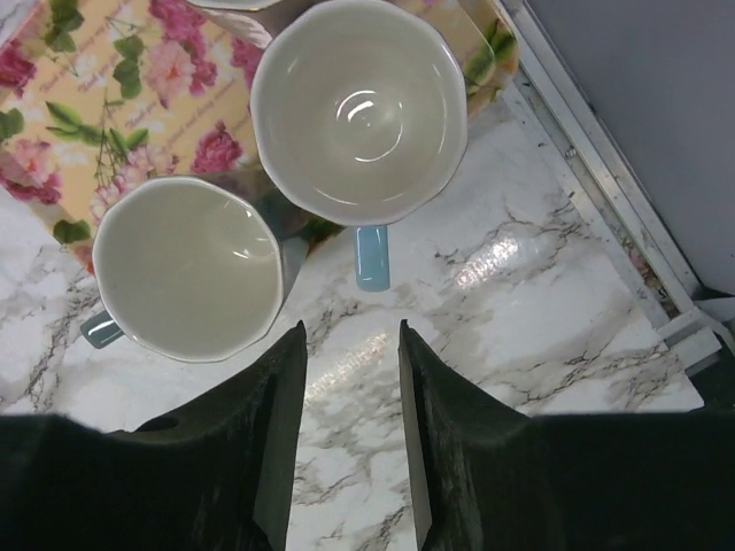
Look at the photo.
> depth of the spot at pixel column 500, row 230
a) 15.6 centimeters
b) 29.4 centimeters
b
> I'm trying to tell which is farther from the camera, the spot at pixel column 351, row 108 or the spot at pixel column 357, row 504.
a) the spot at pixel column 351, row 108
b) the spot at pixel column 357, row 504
b
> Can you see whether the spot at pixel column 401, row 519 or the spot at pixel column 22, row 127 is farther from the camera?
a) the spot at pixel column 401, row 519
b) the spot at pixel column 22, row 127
a
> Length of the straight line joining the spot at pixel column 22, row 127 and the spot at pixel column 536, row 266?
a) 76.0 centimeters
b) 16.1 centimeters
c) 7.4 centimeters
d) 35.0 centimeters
d
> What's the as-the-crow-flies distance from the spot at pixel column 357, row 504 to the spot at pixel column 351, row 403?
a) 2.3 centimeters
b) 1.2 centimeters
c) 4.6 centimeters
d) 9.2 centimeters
d
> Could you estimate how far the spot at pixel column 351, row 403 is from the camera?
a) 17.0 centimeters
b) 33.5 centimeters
b
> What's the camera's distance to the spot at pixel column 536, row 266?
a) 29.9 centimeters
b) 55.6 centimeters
a
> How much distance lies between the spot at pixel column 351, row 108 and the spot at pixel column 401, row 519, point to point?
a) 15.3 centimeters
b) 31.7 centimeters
b
